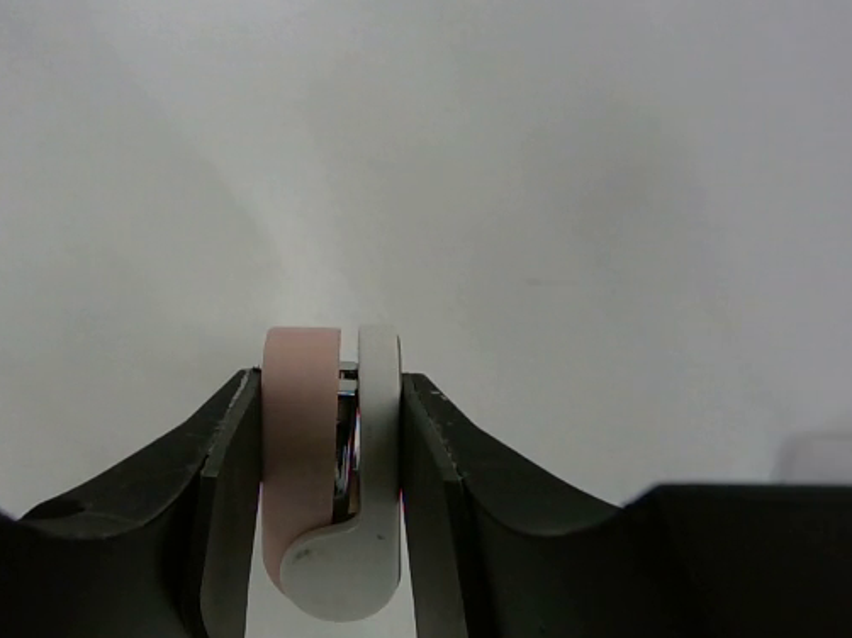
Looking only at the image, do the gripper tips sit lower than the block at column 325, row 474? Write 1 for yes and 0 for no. 0
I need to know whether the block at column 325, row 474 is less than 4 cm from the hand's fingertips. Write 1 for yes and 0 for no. 1
